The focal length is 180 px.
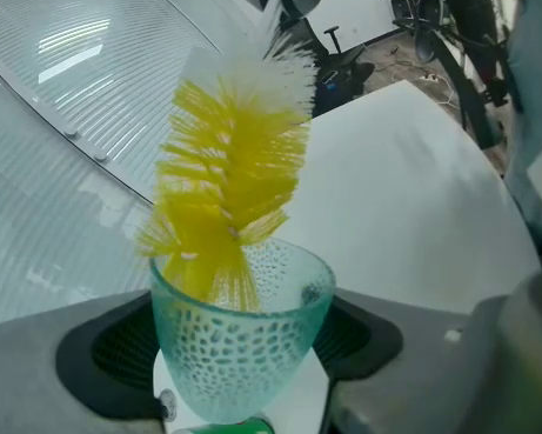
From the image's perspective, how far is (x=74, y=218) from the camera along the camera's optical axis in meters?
0.24

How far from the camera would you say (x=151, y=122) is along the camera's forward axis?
43.6cm

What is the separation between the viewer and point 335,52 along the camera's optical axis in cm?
154.4

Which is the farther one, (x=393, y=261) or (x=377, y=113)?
(x=377, y=113)

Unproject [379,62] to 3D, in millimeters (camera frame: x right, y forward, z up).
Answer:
(1543, 1740, 1979)

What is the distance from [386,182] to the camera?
272mm

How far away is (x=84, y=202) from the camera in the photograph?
0.26 metres

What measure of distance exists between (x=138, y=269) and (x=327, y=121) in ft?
2.04

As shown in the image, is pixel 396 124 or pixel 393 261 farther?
pixel 396 124

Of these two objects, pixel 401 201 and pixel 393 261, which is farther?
pixel 401 201

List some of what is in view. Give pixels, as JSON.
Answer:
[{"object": "pale green dimpled cup", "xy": [240, 336]}]

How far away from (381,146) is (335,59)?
1.75m

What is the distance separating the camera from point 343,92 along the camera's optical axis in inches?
44.83

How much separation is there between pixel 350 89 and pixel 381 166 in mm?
1281

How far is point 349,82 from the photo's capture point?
1.09 metres

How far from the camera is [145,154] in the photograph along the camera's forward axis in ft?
1.36

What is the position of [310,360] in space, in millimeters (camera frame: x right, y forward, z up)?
(55, 192, -178)

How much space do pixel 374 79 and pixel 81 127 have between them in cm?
261.4
